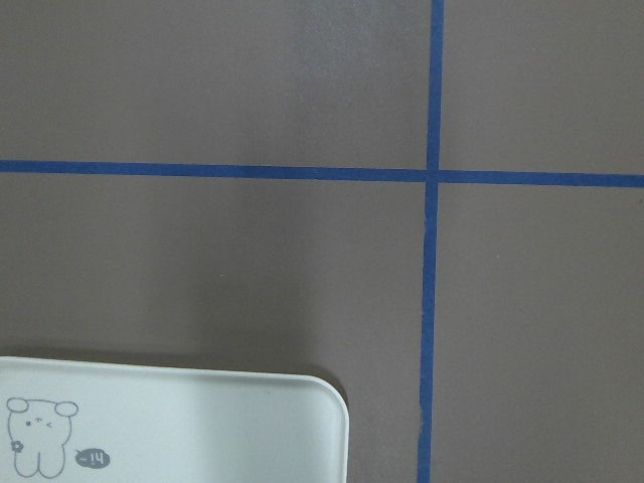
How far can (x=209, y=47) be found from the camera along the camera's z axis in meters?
0.383

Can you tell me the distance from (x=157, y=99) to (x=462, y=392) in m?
0.344

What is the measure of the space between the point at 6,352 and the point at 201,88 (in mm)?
273

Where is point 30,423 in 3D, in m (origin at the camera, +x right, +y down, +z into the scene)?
(-0.239, 0.150, 0.378)

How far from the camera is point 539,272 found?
37.0 centimetres

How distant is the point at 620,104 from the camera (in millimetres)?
369

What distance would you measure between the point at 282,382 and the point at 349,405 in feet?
0.187

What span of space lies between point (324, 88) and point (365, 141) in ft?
0.181

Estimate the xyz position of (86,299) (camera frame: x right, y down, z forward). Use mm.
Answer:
(-195, 49, 383)

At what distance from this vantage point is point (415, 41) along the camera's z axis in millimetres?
377

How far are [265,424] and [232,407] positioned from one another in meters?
0.029

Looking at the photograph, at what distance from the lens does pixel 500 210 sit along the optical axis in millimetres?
372

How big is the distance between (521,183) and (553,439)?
20.4 centimetres

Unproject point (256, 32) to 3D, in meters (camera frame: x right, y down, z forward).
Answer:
(-0.054, -0.170, 0.382)

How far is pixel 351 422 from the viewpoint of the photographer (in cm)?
37.3

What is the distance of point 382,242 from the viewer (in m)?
0.375

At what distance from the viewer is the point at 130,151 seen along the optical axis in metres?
0.384

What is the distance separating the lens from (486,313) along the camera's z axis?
371 millimetres
